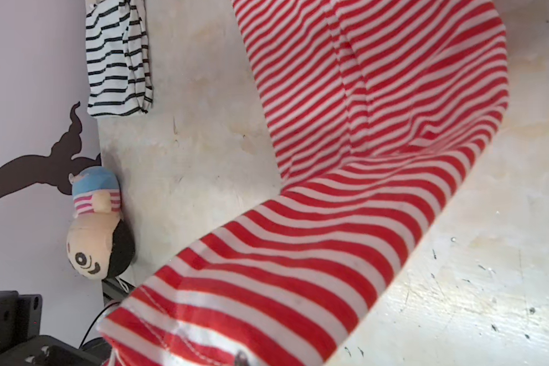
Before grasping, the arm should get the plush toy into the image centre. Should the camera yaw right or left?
left
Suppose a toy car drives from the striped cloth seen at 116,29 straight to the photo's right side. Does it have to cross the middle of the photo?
yes
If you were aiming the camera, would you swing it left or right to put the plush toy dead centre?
left
